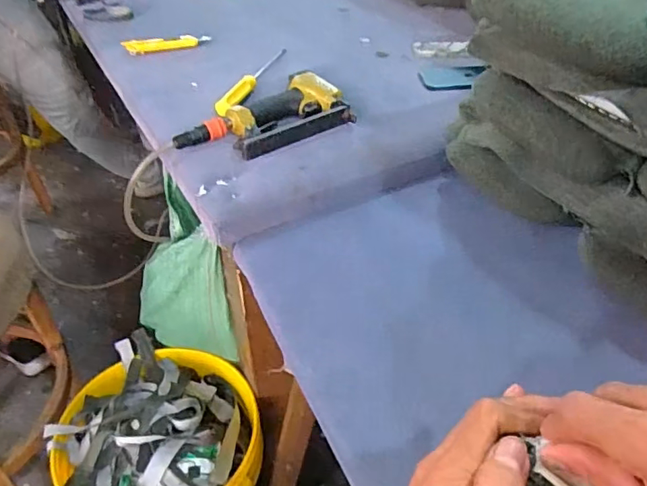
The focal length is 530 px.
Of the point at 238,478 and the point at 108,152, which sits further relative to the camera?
the point at 108,152

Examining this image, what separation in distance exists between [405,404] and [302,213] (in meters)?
0.274

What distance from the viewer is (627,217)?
0.513m

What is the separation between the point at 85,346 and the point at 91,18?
0.923 meters

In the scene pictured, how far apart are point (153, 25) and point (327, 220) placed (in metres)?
0.751

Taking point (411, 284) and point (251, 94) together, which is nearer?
point (411, 284)

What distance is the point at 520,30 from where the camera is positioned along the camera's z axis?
487 mm

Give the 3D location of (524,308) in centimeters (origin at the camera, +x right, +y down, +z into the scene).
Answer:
(21.3, 6.9, 56.1)

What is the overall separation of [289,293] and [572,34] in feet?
1.169

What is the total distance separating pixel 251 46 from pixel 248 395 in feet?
2.140

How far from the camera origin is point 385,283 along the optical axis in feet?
1.897

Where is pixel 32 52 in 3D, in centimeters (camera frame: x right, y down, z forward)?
(-75.8, -49.4, 138.7)

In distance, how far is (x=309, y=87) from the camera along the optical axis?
2.623 ft

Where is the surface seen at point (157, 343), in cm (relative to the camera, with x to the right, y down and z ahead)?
(-31.1, 18.9, 99.8)

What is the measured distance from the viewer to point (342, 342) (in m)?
0.528

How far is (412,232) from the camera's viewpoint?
0.646 metres

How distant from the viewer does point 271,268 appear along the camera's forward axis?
0.592 m

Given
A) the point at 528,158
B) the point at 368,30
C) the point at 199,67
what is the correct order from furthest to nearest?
the point at 368,30 > the point at 199,67 > the point at 528,158

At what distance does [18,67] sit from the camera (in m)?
1.397

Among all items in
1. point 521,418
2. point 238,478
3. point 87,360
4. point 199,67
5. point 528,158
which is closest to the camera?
point 521,418

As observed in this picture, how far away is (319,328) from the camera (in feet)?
1.764

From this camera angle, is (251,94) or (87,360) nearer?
(251,94)

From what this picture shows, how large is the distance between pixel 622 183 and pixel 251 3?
97.5cm
